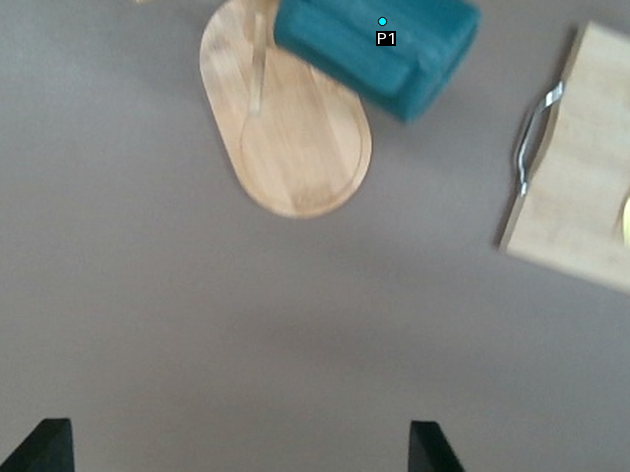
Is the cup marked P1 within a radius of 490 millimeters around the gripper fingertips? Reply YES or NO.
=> YES
